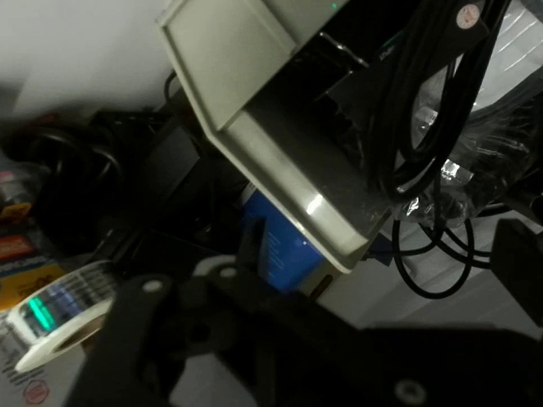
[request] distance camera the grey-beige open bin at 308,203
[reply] 19.6 cm
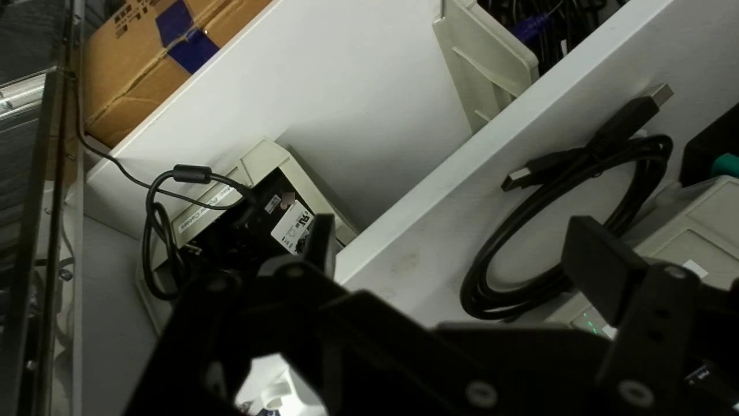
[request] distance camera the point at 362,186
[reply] 63.0 cm
